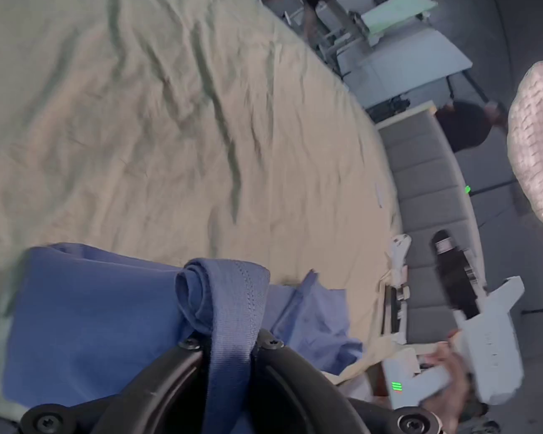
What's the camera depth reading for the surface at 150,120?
0.224 meters
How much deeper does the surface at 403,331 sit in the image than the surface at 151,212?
0.577 meters
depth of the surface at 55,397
0.084 meters
